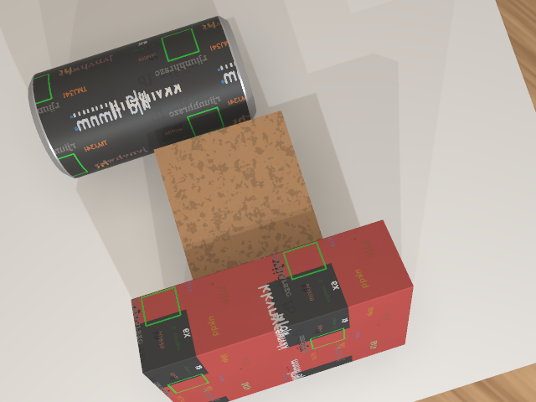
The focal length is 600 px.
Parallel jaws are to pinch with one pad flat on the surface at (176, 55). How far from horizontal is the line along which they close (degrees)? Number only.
77
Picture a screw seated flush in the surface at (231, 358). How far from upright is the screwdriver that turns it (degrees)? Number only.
62
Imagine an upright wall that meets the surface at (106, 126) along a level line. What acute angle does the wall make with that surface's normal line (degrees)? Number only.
33
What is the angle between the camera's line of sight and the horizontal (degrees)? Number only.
84
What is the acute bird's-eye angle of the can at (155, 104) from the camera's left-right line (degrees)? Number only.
18
